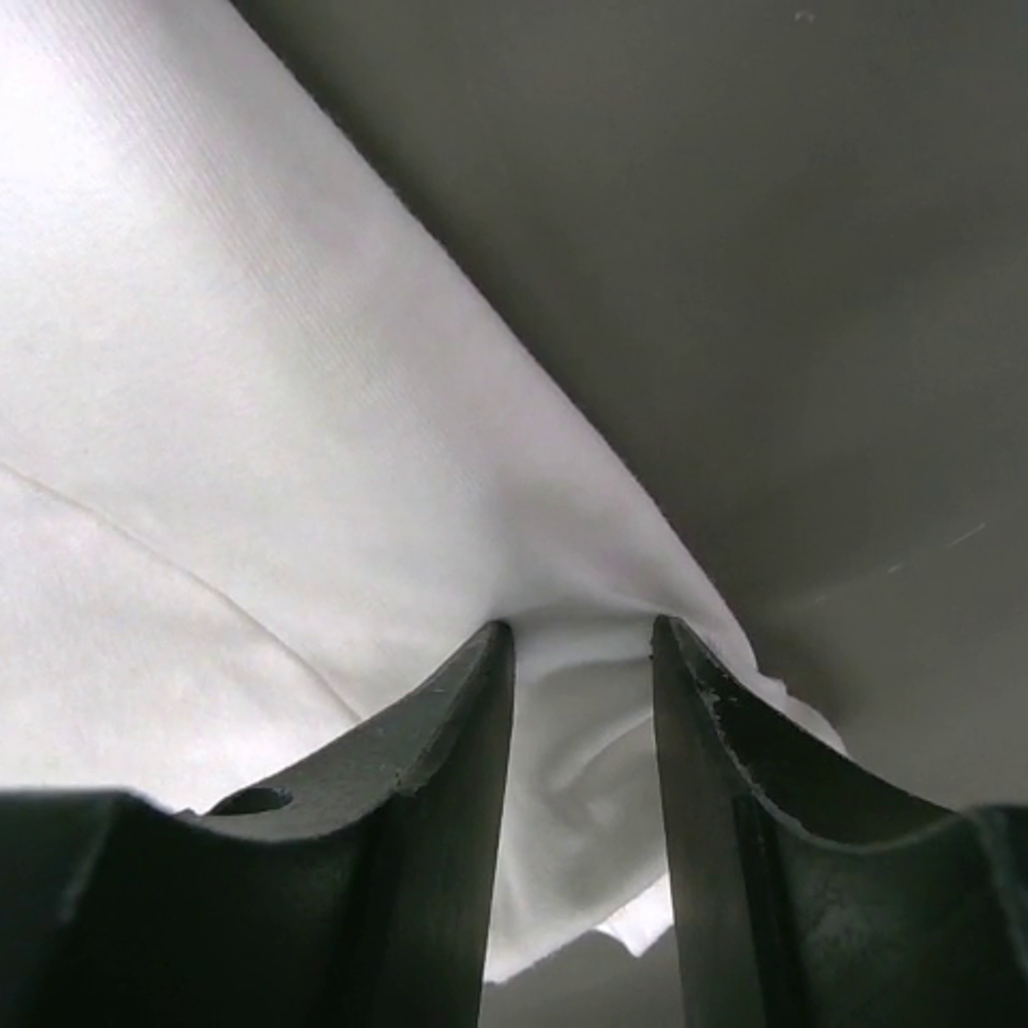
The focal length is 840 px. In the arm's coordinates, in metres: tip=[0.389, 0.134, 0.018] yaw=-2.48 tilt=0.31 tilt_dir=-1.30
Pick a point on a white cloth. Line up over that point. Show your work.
White cloth: pixel (243, 459)
Going straight down, the gripper lands at: (580, 634)
Error right in the image ≈ -0.050 m
Error up in the image ≈ 0.038 m
Image right, in the arm's axes = (cos(yaw), sin(yaw)) = (cos(-2.48), sin(-2.48)) = (-0.789, -0.614)
Image up, in the arm's axes = (-sin(yaw), cos(yaw)) = (0.614, -0.789)
Move = error right · image right + error up · image up = -0.050 · (-0.789, -0.614) + 0.038 · (0.614, -0.789) = (0.063, 0.001) m
Target = tip + move = (0.389, 0.134) + (0.063, 0.001) = (0.452, 0.135) m
Distance to move = √(0.063² + 0.001²) = 0.063 m
Lined up already (within 0.02 m)? 0.063 ≥ 0.02, so no
